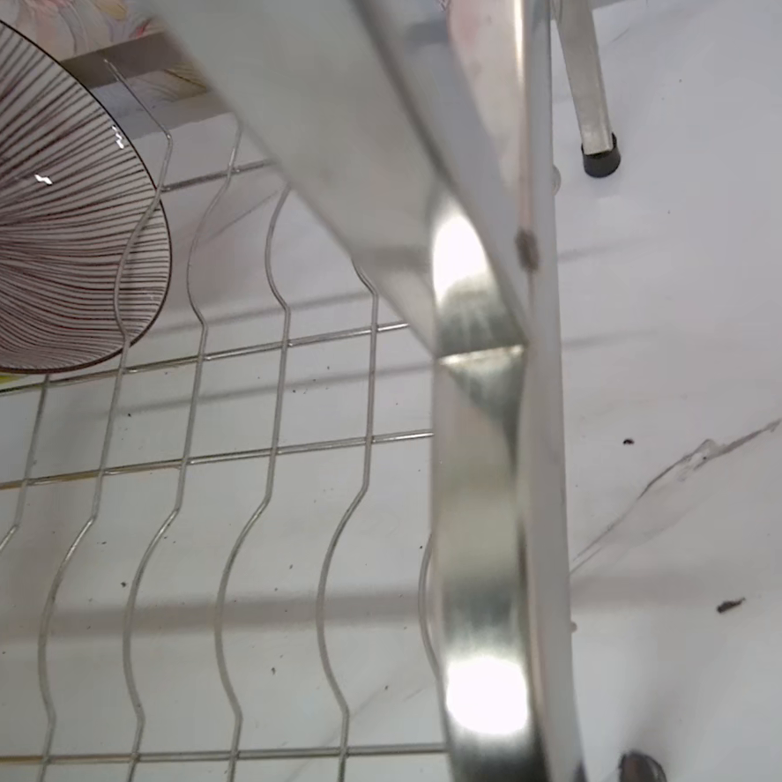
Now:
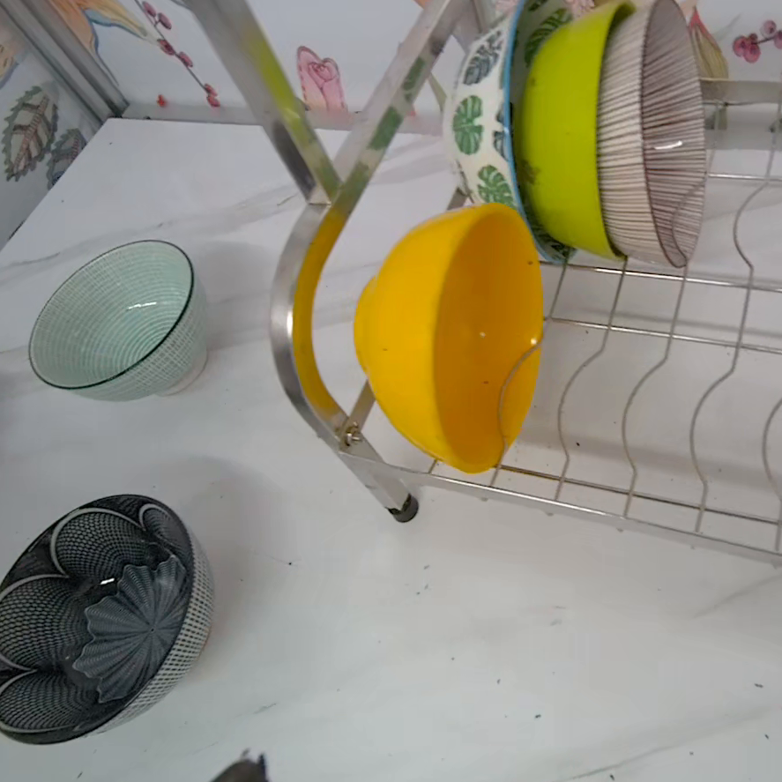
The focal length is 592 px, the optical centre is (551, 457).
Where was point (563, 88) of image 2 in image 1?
out of view
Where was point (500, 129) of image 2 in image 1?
out of view
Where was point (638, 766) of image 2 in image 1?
out of view
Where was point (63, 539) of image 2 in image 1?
out of view
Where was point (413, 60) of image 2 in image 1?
out of view
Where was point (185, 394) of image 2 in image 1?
out of view
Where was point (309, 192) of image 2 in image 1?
out of view
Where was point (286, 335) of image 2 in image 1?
out of view
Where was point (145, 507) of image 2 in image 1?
out of view
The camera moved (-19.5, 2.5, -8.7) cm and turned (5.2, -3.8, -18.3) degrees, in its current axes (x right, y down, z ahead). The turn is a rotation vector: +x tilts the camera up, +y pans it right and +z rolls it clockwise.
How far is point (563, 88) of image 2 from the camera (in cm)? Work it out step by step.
Same point in image 1: out of view, so can't triangulate
Depth ≈ 26.3 cm
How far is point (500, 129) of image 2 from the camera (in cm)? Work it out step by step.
Same point in image 1: out of view, so can't triangulate
Depth ≈ 26.5 cm
